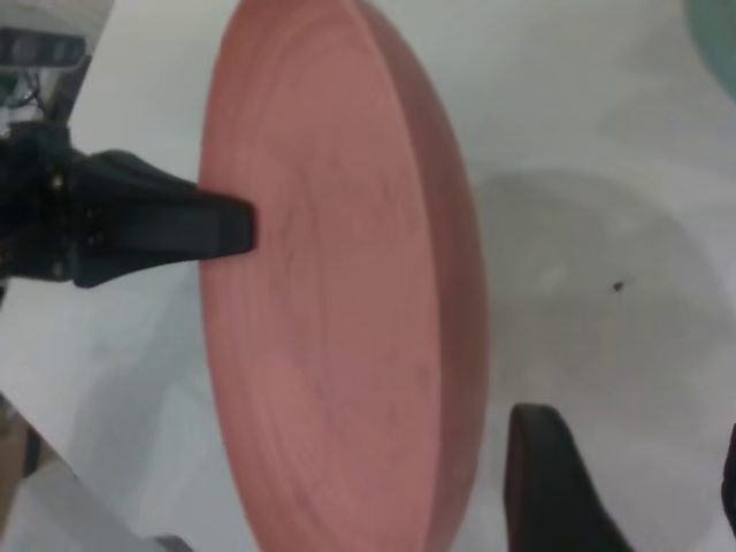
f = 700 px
Which lies at a shorter distance from the camera: the spot at column 537, row 363 or the spot at column 135, row 230?
A. the spot at column 537, row 363
B. the spot at column 135, row 230
B. the spot at column 135, row 230
Estimate the distance between the camera and the spot at column 561, row 27.
A. 16.7 centimeters
B. 80.3 centimeters
C. 175.9 centimeters
D. 36.6 centimeters
D. 36.6 centimeters
Could you check which is nearer to the camera, the spot at column 513, row 298 or the spot at column 462, row 36?
A. the spot at column 462, row 36
B. the spot at column 513, row 298
B. the spot at column 513, row 298
